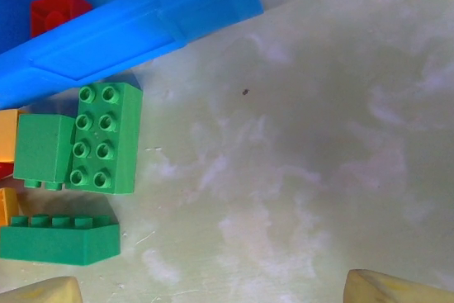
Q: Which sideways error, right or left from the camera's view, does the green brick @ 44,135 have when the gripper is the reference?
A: Left.
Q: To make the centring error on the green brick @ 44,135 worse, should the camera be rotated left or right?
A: Right.
